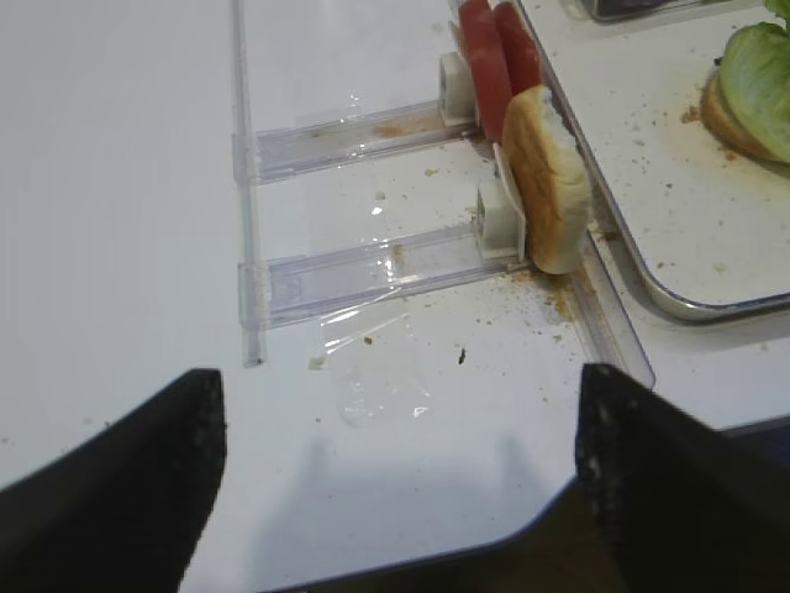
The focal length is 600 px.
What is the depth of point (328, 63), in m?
0.429
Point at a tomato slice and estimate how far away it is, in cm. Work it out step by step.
Pixel: (486, 61)
Opposite edges: (471, 74), (506, 66)
Apparent size = √((506 - 471)² + (74 - 66)²) = 36 px
Real size ≈ 1.8 cm
Depth = focal length × real size / apparent size = 600 × 1.8 / 36 = 30.0 cm
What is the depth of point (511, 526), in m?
0.253
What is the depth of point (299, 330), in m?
0.314
